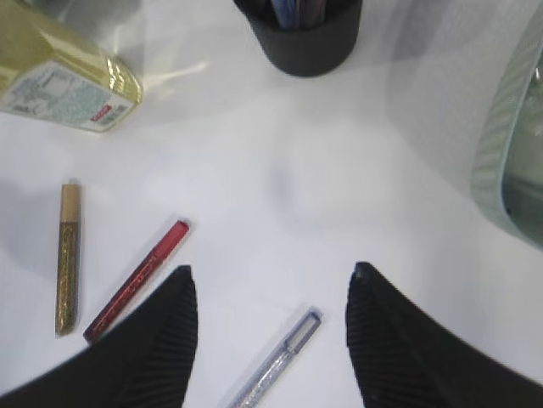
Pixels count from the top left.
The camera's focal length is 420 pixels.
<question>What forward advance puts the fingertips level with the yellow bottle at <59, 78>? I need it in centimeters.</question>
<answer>16.5 centimeters.</answer>
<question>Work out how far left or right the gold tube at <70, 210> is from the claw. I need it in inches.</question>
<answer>6.4 inches to the left.</answer>
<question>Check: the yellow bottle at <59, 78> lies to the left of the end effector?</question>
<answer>Yes.</answer>
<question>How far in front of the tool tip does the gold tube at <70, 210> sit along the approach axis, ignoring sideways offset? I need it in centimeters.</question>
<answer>21.9 centimeters.</answer>
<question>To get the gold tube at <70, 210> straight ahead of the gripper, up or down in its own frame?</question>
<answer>Down.</answer>
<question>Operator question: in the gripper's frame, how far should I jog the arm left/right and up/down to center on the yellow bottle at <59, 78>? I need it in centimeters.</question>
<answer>12.5 centimeters to the left / 2.8 centimeters up.</answer>
